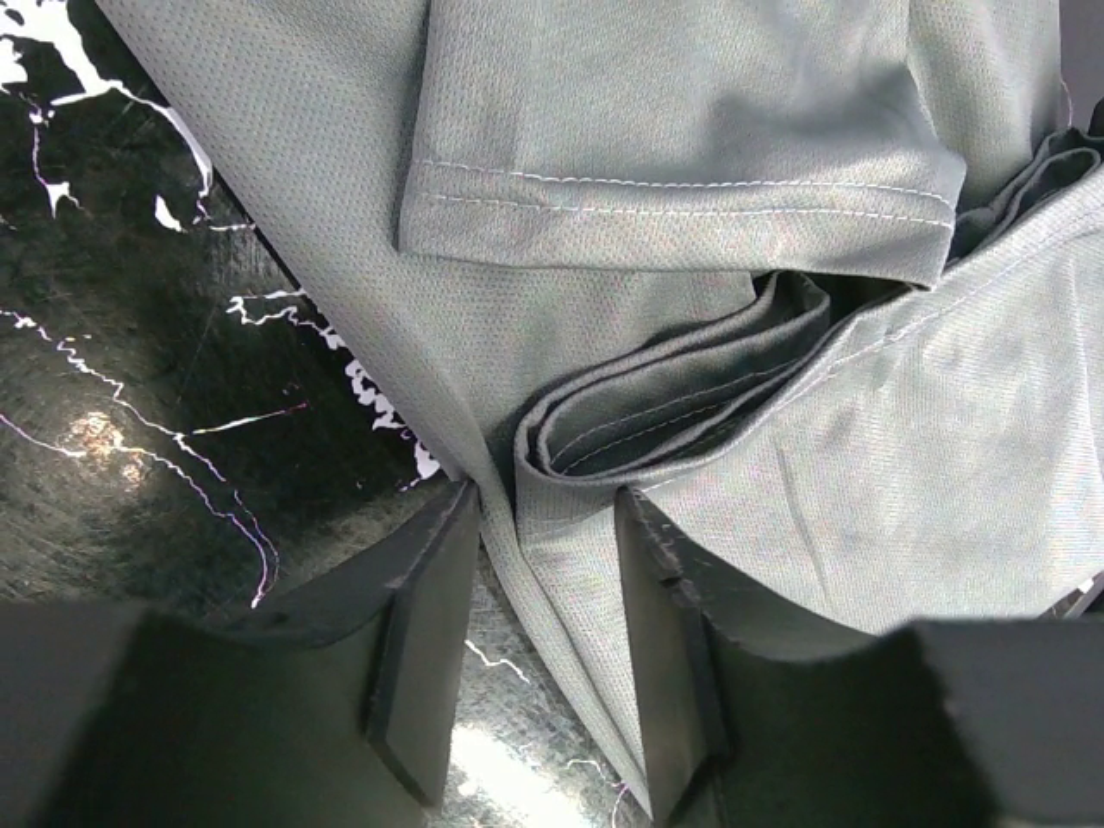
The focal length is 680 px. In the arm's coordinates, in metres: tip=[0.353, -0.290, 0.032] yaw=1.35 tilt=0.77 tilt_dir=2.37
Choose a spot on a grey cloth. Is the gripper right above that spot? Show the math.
Grey cloth: at (623, 242)
Going straight down, the gripper lands at: (536, 500)
Gap right in the image ≈ 0.013 m
Gap up in the image ≈ 0.057 m
Image right, in the arm's axes = (cos(yaw), sin(yaw)) = (cos(1.35), sin(1.35)) = (0.219, 0.976)
Image up, in the arm's axes = (-sin(yaw), cos(yaw)) = (-0.976, 0.219)
Move = gap right × image right + gap up × image up = 0.013 × (0.219, 0.976) + 0.057 × (-0.976, 0.219) = (-0.053, 0.025) m
Target = tip + move = (0.353, -0.290) + (-0.053, 0.025) = (0.300, -0.265) m
Distance to move = √((-0.053)² + 0.025²) = 0.059 m
Lined up (within 0.02 m)? 0.059 ≥ 0.02, so no
